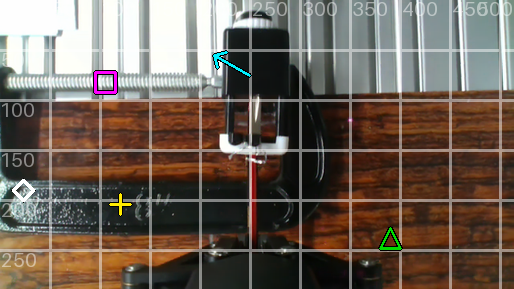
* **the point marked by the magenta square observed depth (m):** 0.290
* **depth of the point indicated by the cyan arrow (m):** 0.316
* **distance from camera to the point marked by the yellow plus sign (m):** 0.294
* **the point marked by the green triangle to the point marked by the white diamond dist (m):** 0.306
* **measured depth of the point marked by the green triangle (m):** 0.315
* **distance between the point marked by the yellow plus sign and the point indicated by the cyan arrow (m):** 0.147
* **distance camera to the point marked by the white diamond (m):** 0.290
